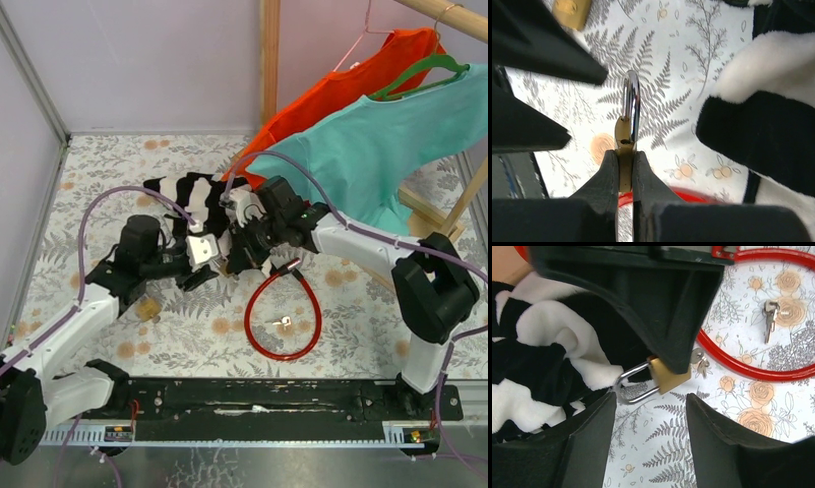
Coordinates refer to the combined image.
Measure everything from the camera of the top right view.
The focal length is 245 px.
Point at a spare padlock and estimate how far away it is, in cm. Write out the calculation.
Location: (569, 8)
Edge pixels: (554, 3), (588, 14)
Size in pixels = √((588 - 554)² + (14 - 3)²) = 36 px
True size ≈ 4.2 cm
Distance = focal length · true size / size in pixels = 245 · 4.2 / 36 = 28.6 cm
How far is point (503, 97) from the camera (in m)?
0.143
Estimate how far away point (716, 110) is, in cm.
17.3
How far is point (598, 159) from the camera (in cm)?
29.0
